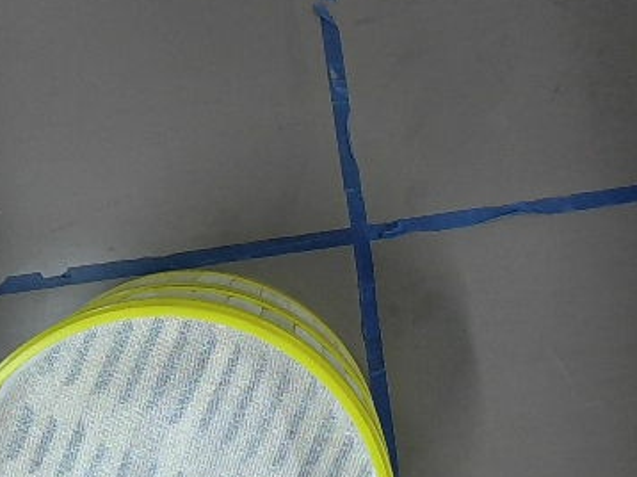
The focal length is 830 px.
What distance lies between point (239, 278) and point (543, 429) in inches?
8.14

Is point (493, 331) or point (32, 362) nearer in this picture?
point (32, 362)

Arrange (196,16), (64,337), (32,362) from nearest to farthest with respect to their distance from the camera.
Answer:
(64,337), (32,362), (196,16)

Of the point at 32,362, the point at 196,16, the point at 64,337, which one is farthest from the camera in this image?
the point at 196,16

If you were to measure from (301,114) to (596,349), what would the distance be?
22.5cm

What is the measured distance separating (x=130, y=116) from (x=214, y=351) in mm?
159

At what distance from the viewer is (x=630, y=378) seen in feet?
1.636

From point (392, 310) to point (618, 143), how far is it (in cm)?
16.3

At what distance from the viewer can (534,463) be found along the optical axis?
0.501 meters

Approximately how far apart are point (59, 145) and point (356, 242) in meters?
0.181

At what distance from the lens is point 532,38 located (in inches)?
19.05

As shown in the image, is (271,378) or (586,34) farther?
(586,34)

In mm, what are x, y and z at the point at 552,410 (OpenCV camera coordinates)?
(142, 104, 499)

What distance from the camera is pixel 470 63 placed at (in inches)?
19.05

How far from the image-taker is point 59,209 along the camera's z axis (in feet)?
1.588

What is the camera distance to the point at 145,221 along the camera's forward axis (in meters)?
0.486

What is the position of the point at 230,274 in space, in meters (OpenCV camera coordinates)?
(-0.051, 0.021, 0.477)

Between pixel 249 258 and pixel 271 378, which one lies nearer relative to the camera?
pixel 271 378

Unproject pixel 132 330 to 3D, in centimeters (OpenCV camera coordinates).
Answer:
(-9.1, 4.5, 40.1)

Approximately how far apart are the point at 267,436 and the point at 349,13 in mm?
242

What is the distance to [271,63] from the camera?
481 millimetres

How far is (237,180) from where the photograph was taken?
0.485 meters

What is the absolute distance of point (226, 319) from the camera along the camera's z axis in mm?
369
